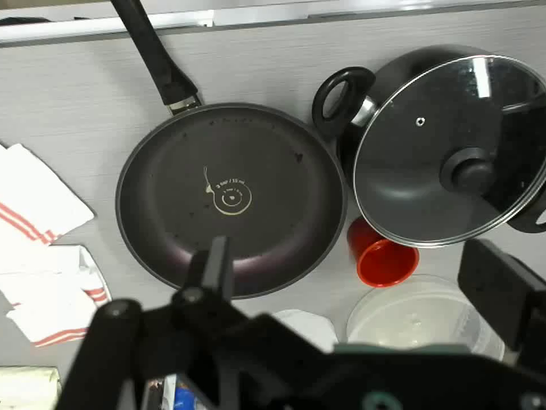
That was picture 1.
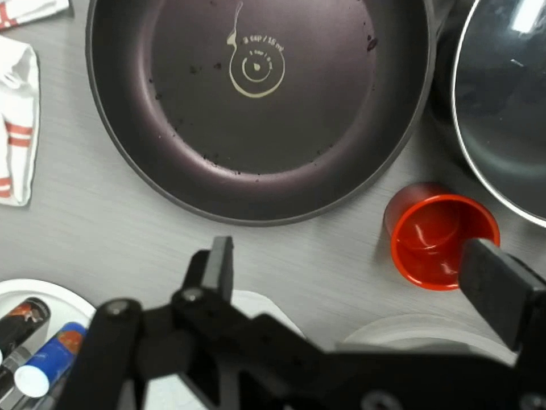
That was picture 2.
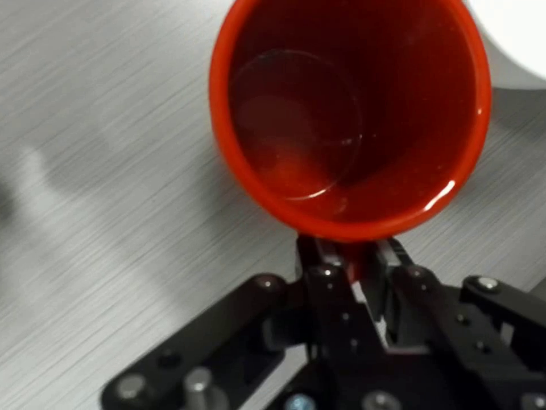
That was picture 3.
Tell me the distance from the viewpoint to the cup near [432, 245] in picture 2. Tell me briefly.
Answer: About 18.1 inches from the camera.
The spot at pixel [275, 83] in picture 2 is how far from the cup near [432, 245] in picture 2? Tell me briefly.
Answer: Close to 9.6 inches.
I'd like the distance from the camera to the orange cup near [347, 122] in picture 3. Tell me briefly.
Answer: Around 8.2 inches.
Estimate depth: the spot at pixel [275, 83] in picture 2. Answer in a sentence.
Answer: The camera is 17.4 inches from the spot at pixel [275, 83] in picture 2.
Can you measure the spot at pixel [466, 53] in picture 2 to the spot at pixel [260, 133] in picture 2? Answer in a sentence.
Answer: I get 8.5 inches.
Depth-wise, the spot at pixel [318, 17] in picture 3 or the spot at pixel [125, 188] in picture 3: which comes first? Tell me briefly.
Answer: The spot at pixel [318, 17] in picture 3.
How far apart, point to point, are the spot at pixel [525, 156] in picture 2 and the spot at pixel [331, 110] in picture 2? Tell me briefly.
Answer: Best guess: 7.8 inches.
